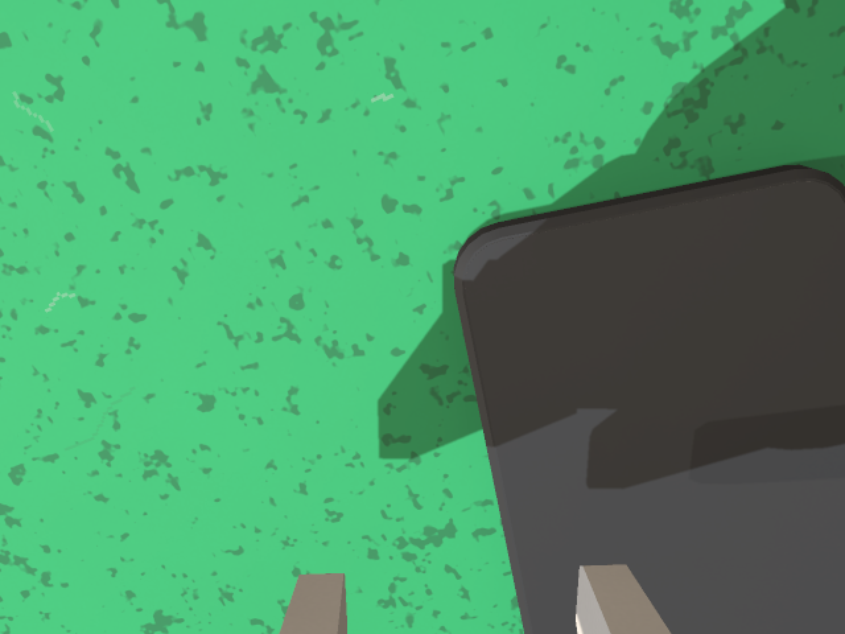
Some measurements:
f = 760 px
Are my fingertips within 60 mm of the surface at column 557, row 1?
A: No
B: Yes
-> A
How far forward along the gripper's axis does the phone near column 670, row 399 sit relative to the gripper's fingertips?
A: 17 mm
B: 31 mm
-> B
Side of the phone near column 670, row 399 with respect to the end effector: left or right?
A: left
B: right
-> B
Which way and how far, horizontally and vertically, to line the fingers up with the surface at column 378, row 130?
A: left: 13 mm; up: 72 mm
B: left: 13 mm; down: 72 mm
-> A
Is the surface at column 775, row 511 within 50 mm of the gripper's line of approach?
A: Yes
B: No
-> B
